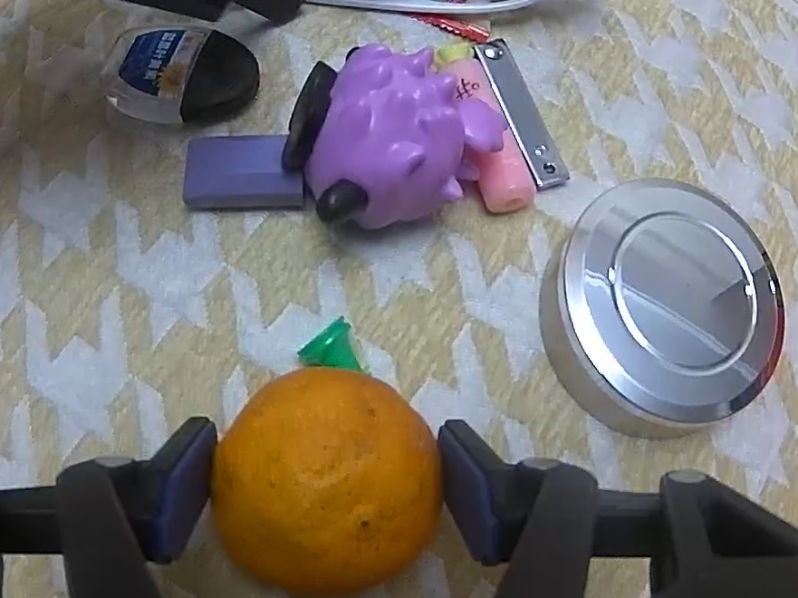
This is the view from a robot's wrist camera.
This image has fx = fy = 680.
If you spun the picture half a turn, which of the orange @ 329,506 or the purple toy would sit higher in the frame? The orange.
With y measured downward from the top of the image, whose center has the higher y number, the orange @ 329,506 or the purple toy? The orange.
